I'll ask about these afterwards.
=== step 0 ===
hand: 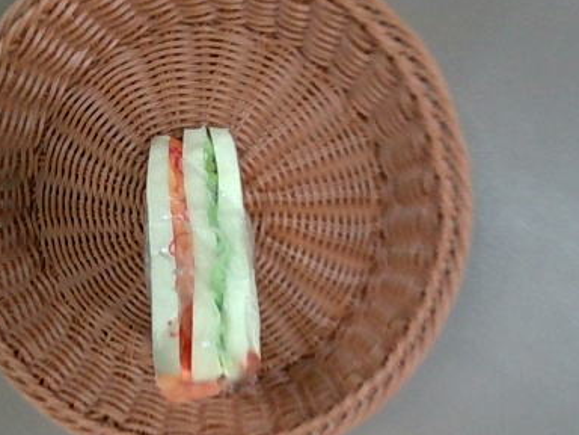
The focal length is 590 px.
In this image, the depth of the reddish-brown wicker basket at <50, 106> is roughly 350 millimetres.
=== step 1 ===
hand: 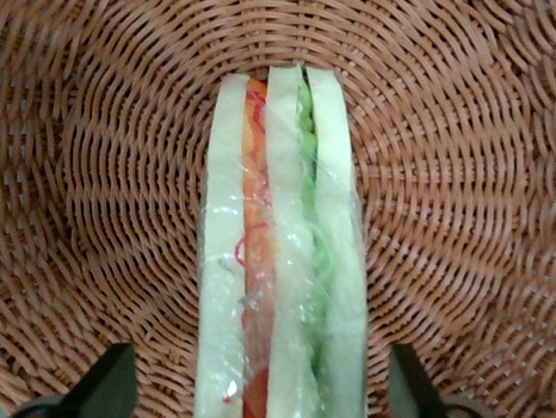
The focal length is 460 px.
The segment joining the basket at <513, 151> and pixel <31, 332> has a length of 224 millimetres.
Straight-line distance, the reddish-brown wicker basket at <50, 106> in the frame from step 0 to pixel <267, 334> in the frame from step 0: 192 millimetres.
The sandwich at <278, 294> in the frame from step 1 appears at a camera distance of 132 millimetres.
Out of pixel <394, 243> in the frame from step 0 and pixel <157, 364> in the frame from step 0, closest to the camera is pixel <157, 364> in the frame from step 0.
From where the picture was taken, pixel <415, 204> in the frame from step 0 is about 332 millimetres away.
